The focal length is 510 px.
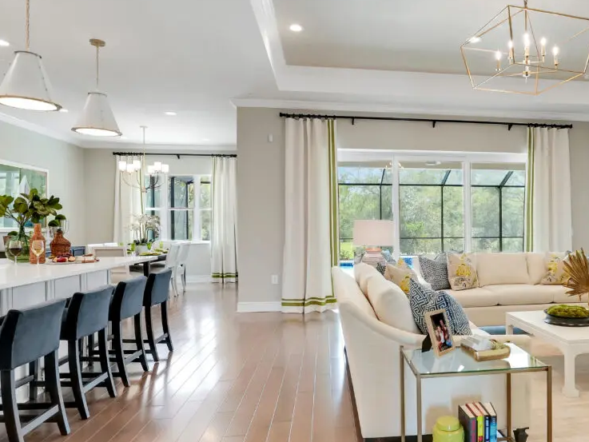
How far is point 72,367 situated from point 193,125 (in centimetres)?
590

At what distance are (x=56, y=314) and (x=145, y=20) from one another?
8.40 feet

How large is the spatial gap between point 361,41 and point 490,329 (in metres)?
3.19

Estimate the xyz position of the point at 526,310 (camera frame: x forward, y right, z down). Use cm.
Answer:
(455, 225, 87)

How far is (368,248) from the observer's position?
19.5 ft

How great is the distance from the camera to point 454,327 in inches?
95.6

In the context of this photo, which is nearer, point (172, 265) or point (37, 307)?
point (37, 307)

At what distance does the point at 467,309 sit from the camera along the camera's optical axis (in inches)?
181

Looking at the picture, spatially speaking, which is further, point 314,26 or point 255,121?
point 255,121

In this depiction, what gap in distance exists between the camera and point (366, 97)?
639 centimetres

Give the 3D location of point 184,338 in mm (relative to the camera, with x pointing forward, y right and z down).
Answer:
(5405, -1012, 1170)

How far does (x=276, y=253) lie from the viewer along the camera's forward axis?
6793 millimetres

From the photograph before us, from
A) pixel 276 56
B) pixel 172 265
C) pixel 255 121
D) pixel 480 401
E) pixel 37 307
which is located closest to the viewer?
pixel 480 401

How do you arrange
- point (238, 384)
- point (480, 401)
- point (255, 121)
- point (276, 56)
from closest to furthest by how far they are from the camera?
point (480, 401), point (238, 384), point (276, 56), point (255, 121)

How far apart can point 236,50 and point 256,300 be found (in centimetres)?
317

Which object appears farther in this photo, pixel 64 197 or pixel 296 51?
pixel 64 197

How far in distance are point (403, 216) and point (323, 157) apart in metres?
1.41

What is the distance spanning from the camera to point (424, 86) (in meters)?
6.22

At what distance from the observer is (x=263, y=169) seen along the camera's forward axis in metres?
6.77

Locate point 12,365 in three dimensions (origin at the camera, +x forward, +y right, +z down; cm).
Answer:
(254, -117, 63)

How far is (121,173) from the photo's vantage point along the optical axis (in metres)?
10.5

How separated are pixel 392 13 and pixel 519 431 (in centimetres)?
369

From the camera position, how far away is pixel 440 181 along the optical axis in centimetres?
696
